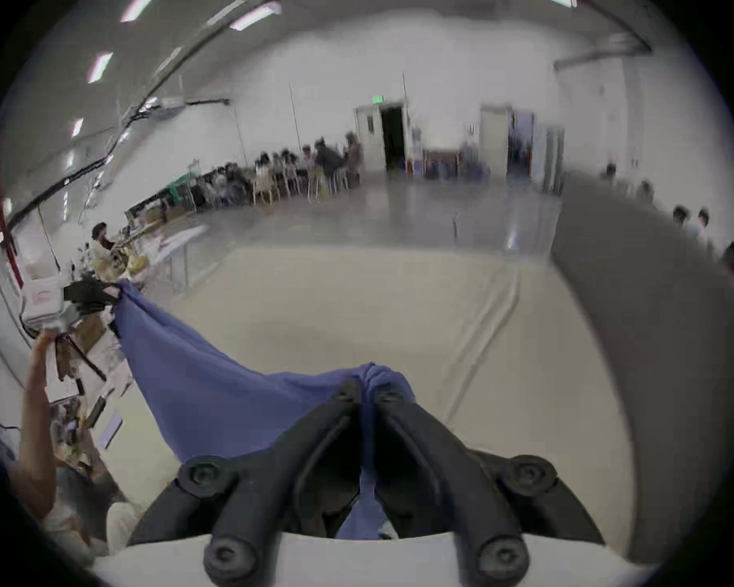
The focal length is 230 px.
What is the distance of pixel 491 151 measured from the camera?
502.1 cm

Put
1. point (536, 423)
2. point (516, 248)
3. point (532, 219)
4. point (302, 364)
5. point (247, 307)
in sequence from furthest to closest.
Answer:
point (532, 219) > point (516, 248) > point (247, 307) > point (302, 364) > point (536, 423)

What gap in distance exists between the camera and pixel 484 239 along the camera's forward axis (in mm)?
2565

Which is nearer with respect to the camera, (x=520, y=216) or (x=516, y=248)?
(x=516, y=248)

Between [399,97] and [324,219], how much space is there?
473.3 centimetres

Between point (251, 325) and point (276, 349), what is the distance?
19.8cm

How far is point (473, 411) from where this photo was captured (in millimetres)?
508

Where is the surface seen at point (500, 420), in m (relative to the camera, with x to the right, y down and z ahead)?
(0.347, 0.333, 0.469)

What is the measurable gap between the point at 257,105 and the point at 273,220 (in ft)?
18.76

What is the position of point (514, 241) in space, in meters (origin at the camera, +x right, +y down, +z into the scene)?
(1.912, -0.659, 2.509)

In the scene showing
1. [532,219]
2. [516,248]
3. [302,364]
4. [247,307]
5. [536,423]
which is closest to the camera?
[536,423]

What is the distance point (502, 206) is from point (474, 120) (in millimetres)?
3129

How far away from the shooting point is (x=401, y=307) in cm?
86.7

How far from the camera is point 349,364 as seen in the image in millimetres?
675

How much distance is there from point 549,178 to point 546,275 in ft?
18.88

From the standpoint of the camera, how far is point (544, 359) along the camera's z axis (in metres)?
0.58

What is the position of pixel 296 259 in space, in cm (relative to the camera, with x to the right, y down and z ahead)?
(-41.4, -19.9, 128.7)

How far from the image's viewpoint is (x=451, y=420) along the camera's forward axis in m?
0.50

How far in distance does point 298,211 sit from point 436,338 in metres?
4.23

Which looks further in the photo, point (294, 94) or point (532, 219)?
point (294, 94)

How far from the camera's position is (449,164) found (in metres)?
5.22

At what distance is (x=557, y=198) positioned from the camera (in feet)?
14.20
